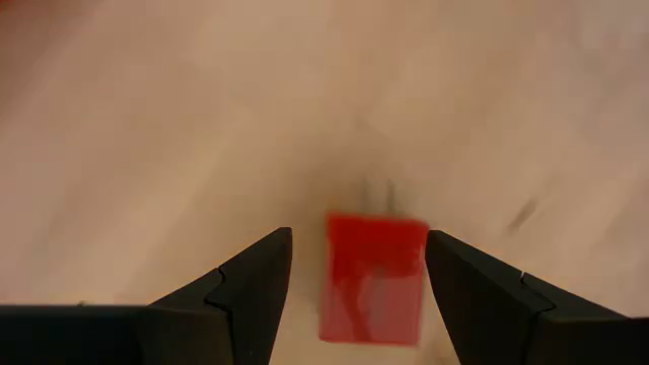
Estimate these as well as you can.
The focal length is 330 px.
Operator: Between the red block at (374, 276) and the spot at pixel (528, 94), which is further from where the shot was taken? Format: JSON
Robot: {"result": "spot at pixel (528, 94)"}
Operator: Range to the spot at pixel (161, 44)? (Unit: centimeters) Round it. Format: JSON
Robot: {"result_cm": 16}
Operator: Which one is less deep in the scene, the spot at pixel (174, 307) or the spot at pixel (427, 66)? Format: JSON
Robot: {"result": "spot at pixel (174, 307)"}
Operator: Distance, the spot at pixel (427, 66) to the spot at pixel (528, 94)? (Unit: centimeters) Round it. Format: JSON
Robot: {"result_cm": 6}
